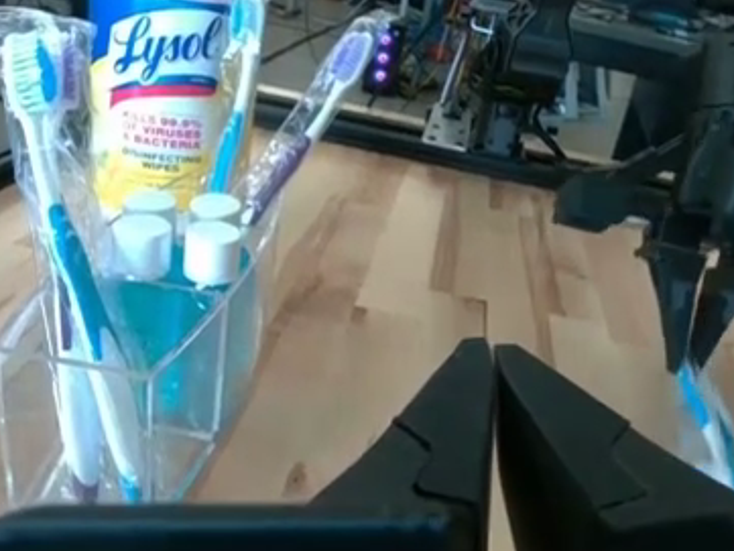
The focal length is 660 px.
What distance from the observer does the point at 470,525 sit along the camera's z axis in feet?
0.180

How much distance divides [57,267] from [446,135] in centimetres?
55.2

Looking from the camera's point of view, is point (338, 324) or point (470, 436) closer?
point (470, 436)

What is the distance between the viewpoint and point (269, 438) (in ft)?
1.145

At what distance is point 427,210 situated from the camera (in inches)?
25.82

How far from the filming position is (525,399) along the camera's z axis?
8.3cm

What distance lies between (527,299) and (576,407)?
455 millimetres

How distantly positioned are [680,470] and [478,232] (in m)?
0.577

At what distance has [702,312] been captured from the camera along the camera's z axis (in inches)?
14.51

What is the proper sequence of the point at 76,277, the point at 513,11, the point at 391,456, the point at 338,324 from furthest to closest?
the point at 513,11 → the point at 338,324 → the point at 76,277 → the point at 391,456

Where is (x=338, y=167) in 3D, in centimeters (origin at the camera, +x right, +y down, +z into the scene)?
(-2.9, -11.8, 72.1)

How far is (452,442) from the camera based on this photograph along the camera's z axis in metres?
0.071

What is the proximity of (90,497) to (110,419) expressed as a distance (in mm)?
44

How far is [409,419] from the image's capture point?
7.7cm

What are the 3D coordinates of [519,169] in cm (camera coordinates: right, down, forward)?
(17.7, -12.2, 74.4)

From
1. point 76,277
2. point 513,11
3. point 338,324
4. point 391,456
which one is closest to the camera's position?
point 391,456

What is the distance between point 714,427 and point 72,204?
343mm

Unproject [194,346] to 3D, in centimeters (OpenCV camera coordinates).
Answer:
(-7.0, 2.9, 28.2)

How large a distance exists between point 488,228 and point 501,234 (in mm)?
16

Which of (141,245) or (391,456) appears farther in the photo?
(141,245)

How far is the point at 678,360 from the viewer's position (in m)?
0.369

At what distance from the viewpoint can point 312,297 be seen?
48.6 cm
